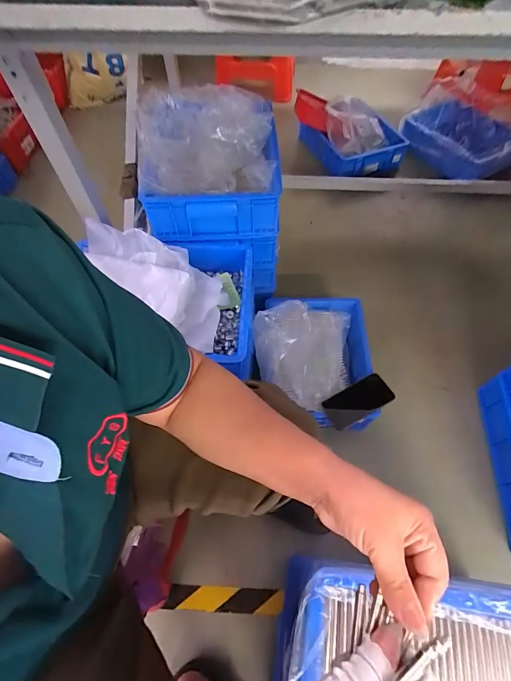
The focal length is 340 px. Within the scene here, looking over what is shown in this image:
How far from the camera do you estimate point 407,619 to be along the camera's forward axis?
0.24 meters

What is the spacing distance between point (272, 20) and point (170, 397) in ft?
1.26

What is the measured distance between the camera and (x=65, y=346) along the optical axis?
20.3 cm

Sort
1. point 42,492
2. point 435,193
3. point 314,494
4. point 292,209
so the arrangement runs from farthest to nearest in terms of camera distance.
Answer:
1. point 292,209
2. point 435,193
3. point 314,494
4. point 42,492

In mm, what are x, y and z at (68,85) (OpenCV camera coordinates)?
(-784, -1072, 1410)

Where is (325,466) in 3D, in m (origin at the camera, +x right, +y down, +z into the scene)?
(0.061, 0.110, 0.293)

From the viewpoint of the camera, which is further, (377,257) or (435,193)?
(377,257)

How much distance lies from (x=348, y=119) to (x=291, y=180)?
0.48m

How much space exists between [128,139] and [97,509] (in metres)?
0.87

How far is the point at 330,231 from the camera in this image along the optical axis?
138.0cm

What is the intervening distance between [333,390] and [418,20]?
2.092ft

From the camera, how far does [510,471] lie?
75.9cm

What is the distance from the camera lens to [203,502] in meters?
0.43

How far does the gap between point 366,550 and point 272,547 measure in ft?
2.02

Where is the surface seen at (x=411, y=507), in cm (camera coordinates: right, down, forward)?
(12.6, 13.6, 27.2)

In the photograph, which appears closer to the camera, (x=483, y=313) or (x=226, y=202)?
(x=226, y=202)

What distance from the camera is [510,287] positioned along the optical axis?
131.2 cm

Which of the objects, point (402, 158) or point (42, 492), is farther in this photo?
point (402, 158)

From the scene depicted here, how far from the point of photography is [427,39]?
37.0 centimetres

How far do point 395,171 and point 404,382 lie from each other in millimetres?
996

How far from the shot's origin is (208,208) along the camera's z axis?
2.293 feet

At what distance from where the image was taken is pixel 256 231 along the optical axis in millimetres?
763

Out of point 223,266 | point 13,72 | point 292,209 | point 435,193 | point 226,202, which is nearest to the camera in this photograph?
point 13,72
